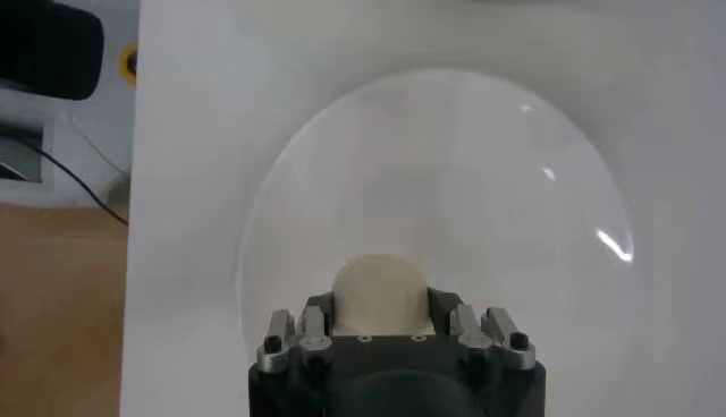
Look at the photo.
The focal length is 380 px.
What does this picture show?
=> A black gripper with metal joints holds a pale, rounded object over a large white plate on a white table.
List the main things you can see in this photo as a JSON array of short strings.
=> ["robot gripper", "pale rounded object", "white plate", "white table", "black cable", "brown surface"]
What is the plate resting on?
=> A white table
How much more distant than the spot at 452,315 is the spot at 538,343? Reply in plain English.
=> Approximately 124 mm.
